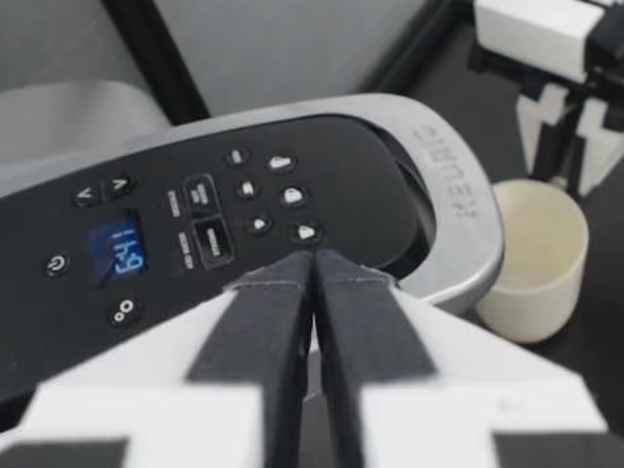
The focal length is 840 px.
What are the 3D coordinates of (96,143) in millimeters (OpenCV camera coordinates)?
(-82, -35, 320)

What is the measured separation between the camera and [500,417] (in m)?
0.063

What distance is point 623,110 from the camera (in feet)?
1.404

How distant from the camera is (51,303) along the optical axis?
0.256m

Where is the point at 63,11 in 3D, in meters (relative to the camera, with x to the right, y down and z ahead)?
(-0.128, -0.115, 0.431)

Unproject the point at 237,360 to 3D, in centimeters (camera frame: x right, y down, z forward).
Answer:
(-0.7, 1.1, 7.6)

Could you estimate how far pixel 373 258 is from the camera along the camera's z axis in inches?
9.99

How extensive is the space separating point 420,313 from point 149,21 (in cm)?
40.4

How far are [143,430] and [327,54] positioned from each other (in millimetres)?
588

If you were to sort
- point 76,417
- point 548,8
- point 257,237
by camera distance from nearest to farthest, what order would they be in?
point 76,417
point 257,237
point 548,8

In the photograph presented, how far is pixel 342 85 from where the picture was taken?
26.18 inches

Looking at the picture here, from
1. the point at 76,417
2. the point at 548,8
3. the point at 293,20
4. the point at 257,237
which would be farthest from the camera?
the point at 293,20

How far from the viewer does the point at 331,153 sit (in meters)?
0.281

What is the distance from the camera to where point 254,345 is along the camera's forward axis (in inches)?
3.15

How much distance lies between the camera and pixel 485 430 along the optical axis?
6.1 cm

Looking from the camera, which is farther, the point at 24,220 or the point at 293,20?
the point at 293,20

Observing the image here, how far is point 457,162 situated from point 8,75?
0.254 meters

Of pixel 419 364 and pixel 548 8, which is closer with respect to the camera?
pixel 419 364

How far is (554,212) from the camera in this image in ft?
1.646

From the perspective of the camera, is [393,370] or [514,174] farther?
[514,174]

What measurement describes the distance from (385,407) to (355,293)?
36 millimetres

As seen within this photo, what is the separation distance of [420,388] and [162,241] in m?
0.204

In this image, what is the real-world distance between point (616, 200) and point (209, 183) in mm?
395
